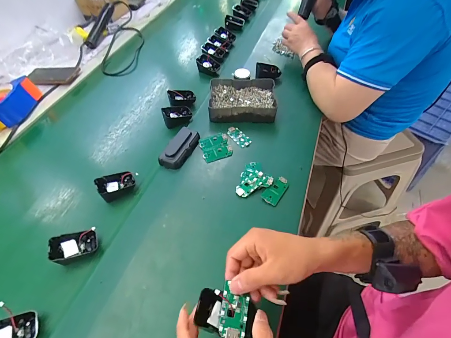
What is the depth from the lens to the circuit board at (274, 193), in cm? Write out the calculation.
Opposite edges: (283, 177), (266, 203)
True span across the line of sight ≈ 5.9 cm
Span in the image = √((283 − 266)² + (203 − 177)²) = 31 px
Focal length ≈ 250 px
Depth = focal length × true span ÷ span in the image = 250 × 5.9 ÷ 31 = 47.6 cm
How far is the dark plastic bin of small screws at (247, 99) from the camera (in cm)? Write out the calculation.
Opposite edges: (208, 101), (276, 100)
True span across the line of sight ≈ 16.7 cm
Span in the image = √((276 − 208)² + (101 − 100)²) = 68 px
Depth = focal length × true span ÷ span in the image = 250 × 16.7 ÷ 68 = 61.4 cm
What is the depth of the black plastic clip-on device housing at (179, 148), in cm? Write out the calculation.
Opposite edges: (192, 130), (166, 167)
True span across the line of sight ≈ 10.0 cm
Span in the image = √((192 − 166)² + (167 − 130)²) = 45 px
Depth = focal length × true span ÷ span in the image = 250 × 10.0 ÷ 45 = 55.6 cm
